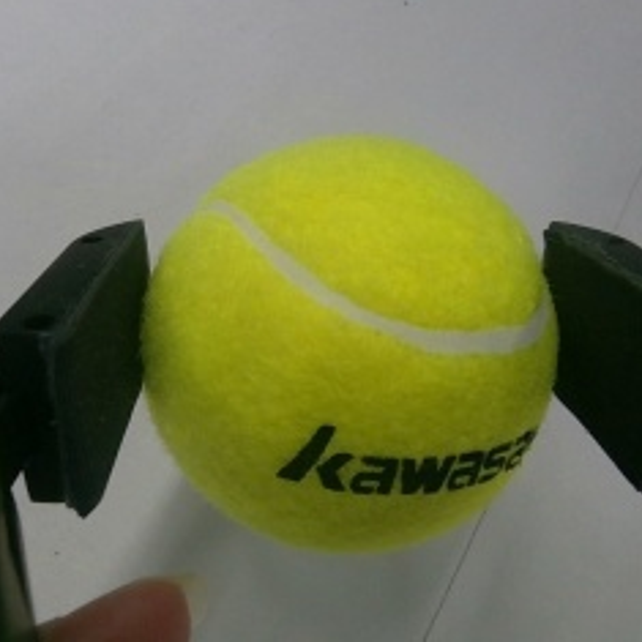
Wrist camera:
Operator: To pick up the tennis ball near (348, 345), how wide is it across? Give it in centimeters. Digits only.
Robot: 5.7
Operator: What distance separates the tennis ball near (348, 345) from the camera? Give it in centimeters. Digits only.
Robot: 6.3
